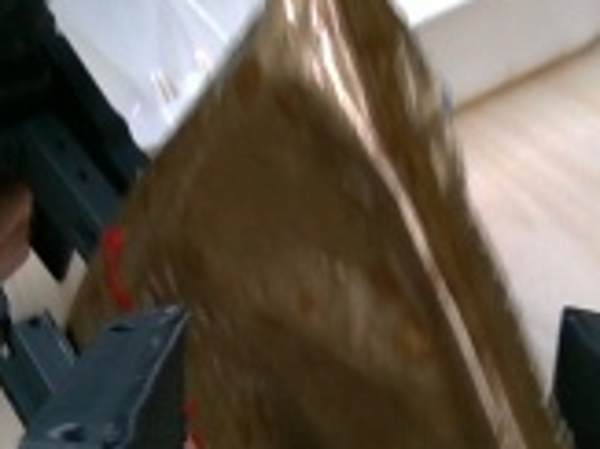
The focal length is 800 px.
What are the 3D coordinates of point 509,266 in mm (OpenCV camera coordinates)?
(69, 14, 265)

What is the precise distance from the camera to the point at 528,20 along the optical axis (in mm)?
328

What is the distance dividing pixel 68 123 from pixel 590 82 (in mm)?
215

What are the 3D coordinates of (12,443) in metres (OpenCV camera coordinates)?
(-0.098, 0.075, 0.265)

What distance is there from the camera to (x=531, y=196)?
0.29m

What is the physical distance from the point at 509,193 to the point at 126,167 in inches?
5.66

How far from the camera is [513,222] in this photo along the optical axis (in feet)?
0.93

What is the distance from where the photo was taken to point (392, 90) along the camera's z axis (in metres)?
0.08

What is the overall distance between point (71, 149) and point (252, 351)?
0.11 metres

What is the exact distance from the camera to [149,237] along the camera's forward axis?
0.16 m

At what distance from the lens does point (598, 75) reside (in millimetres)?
338

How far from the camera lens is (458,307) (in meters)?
0.08

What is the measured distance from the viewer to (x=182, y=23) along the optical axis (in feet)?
1.34

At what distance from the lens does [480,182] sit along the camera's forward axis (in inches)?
11.96

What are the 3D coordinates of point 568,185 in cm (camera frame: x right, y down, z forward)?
(9.6, -1.3, 28.9)
